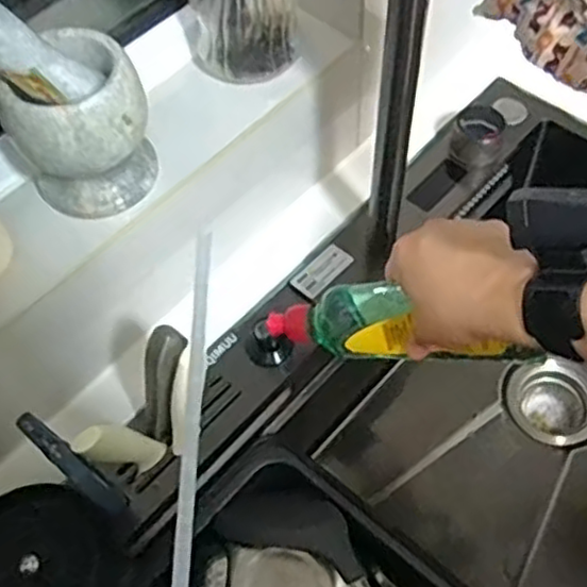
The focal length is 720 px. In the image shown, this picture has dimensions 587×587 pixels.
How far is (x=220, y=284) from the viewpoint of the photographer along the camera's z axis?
67.5cm

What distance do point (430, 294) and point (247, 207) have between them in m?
0.265

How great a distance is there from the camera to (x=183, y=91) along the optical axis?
25.73 inches

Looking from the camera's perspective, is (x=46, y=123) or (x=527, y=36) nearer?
(x=527, y=36)

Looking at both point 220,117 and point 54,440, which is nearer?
point 54,440

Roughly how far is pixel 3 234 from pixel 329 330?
9.95 inches

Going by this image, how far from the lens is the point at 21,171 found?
1.877ft

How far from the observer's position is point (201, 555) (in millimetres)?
576

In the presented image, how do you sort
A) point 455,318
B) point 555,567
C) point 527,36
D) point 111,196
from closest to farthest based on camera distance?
1. point 527,36
2. point 455,318
3. point 111,196
4. point 555,567

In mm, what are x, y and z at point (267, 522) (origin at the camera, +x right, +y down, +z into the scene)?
(-22, 197, 606)

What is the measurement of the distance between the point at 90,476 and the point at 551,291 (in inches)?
12.22

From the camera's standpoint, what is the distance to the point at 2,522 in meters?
0.514

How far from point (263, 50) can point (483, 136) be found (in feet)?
0.829

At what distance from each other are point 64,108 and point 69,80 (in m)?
0.032

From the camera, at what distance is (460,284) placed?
464mm

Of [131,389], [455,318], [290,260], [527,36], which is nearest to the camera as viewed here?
[527,36]

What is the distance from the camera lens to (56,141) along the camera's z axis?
48.0 cm

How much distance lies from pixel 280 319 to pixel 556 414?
0.433 meters

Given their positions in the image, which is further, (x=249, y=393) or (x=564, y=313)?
(x=249, y=393)

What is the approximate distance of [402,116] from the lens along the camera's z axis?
558mm

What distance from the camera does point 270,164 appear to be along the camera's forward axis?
695 millimetres

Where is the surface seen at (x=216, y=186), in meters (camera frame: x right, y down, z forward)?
(-0.072, -0.100, 0.683)

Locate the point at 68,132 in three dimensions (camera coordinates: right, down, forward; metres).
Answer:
(-0.146, -0.105, 0.477)
